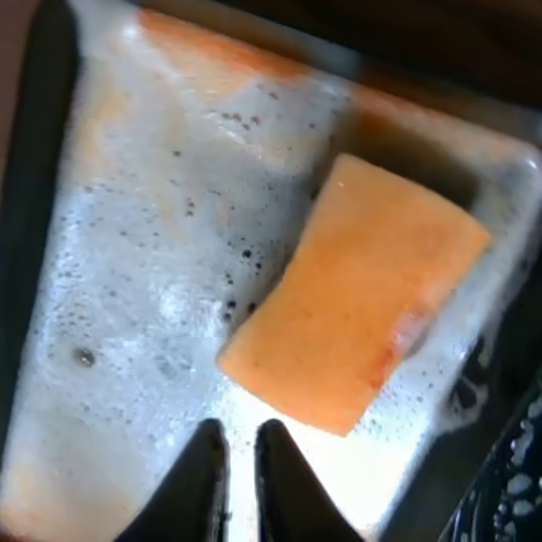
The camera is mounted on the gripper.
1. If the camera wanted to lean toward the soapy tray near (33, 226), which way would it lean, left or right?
Left.
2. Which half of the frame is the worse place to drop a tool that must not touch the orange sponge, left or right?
Right.
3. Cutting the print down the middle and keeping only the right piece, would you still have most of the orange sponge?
Yes.
